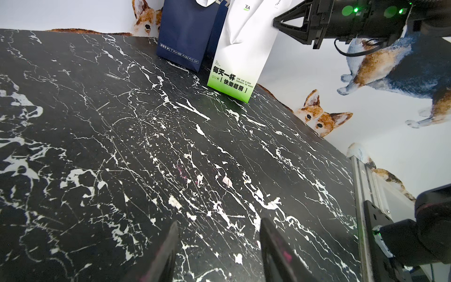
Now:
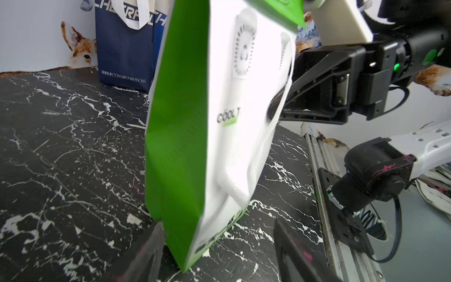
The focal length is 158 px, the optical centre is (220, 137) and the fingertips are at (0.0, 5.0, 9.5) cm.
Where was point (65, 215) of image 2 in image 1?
[117, 179]
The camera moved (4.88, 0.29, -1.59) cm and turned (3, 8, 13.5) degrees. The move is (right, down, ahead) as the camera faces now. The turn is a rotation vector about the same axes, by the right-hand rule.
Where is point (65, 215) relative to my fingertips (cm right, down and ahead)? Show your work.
In image 1: (117, 179)
Lens distortion: small
Without the rotation = (117, 179) rotated by (-3, -8, -13.5) degrees = (96, 222)
Shift in x = 96 − 65 = 31 px
Pixels from centre = 96 − 220 = -124 px
Depth = (focal length × move right − pixels from centre × move ahead) ÷ shift = (158 × 4.88 − (-124) × (-1.59)) ÷ 31 = (771.04 − 197.16) ÷ 31 = 573.88 ÷ 31 = 18.5 cm
Right of the camera ≈ -18.3 cm
Down from the camera ≈ 8.6 cm
From the fingertips = (right, down, depth) − fingertips = (-18.3, 8.6, 18.5) − (0.0, 5.0, 9.5) = (-18.3, 3.6, 9.0) cm
Would closing now pinch that exact spot? no
